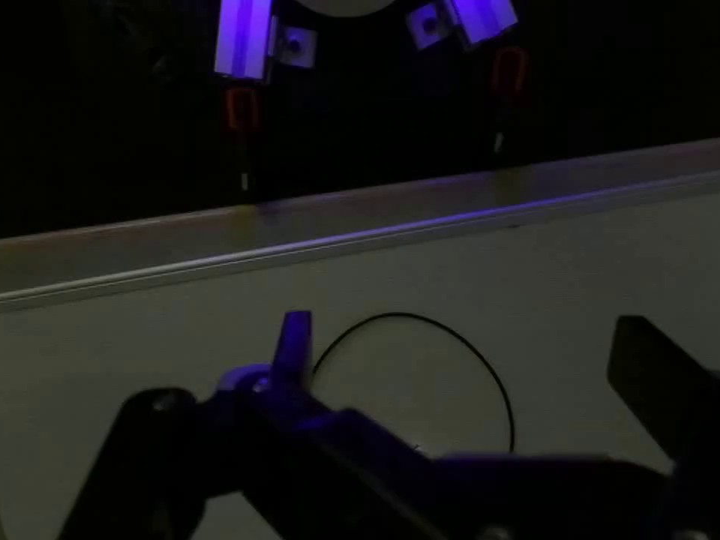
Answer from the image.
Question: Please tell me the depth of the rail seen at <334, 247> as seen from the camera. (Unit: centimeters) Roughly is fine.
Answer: 54

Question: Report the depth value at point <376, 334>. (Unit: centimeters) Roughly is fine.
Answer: 56

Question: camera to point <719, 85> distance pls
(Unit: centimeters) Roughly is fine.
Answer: 113

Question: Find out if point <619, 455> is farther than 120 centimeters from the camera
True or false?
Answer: false

